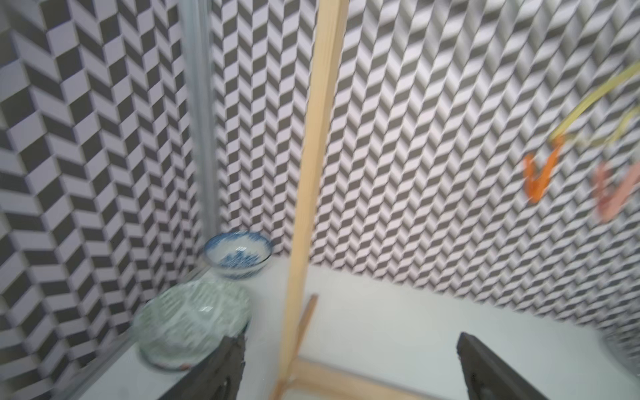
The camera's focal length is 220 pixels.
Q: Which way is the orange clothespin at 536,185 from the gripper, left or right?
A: The answer is right.
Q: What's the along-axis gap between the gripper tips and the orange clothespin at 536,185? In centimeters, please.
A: 29.3 centimeters in the pointing direction.
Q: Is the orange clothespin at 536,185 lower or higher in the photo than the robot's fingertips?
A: The orange clothespin at 536,185 is higher in the photo.
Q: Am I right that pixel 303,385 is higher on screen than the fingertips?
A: No.
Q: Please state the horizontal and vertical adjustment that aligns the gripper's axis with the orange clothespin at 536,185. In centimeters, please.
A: It's 33.0 centimeters right and 3.9 centimeters down in the gripper's frame.
